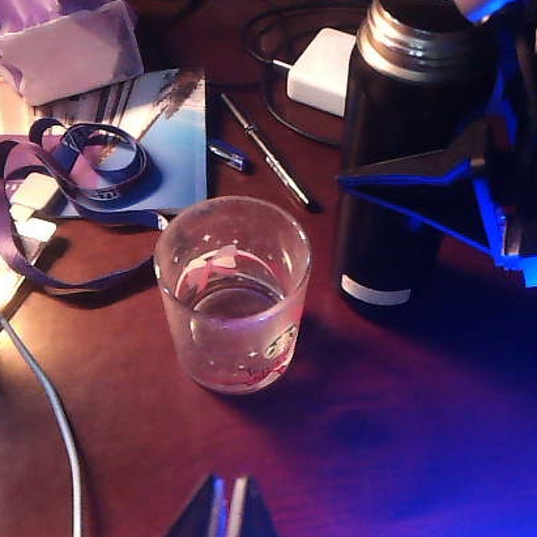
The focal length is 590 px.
Where is the tissue pack @ [68, 12] left-right relative to the gripper fingers, and how far, in cm? No need to be exact. Leave out the unit. Count right as positive.
-15
The tissue pack @ [68, 12]: how far in front of the fingers, along the direction the hand points, in cm? No need to be exact. Leave out the unit.
39
What vertical correction in the tool frame aligns the tool tip with the tissue pack @ [68, 12], in cm? No need to be exact. Leave out the unit. Use signs: + is down.
-2
